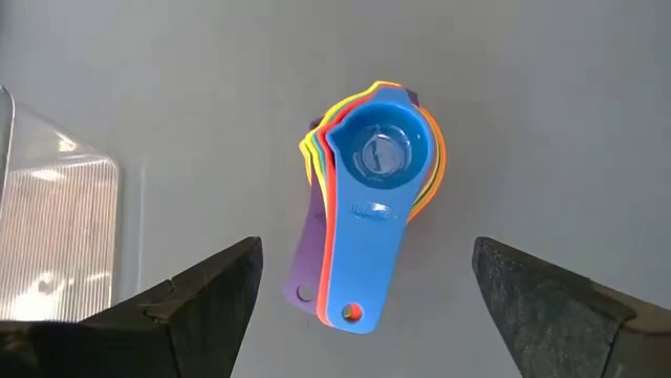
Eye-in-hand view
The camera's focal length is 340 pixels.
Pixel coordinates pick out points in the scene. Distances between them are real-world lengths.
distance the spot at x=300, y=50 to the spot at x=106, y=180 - 7.7 inches
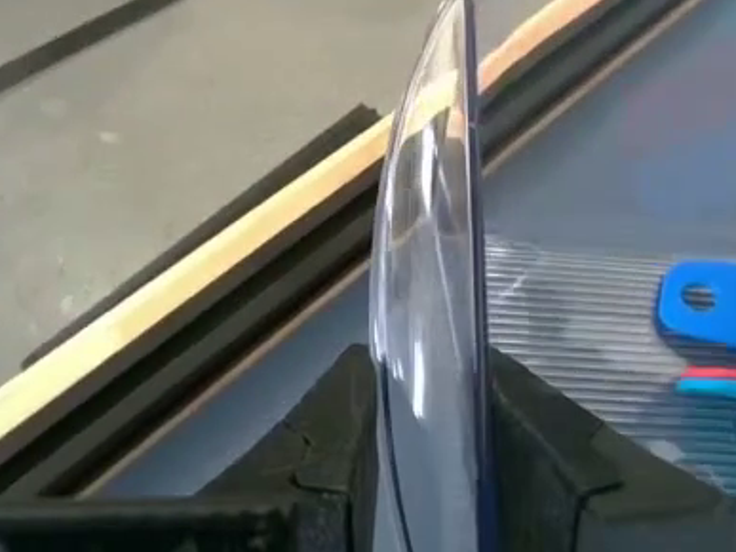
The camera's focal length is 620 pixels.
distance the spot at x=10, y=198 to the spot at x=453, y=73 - 45.9 inches
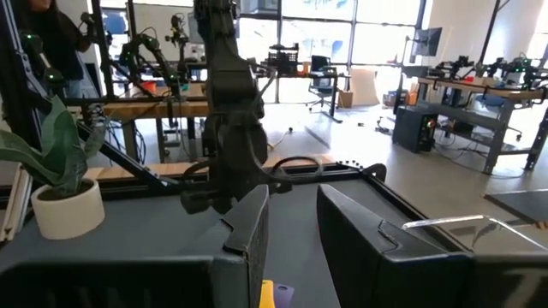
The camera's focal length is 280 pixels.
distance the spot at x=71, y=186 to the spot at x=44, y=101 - 7.4 inches
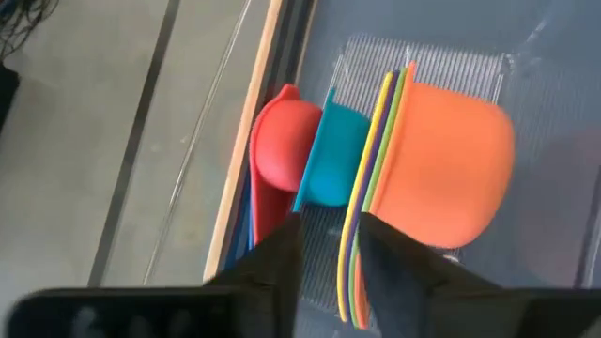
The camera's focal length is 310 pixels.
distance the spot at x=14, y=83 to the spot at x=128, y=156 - 39.7 inches
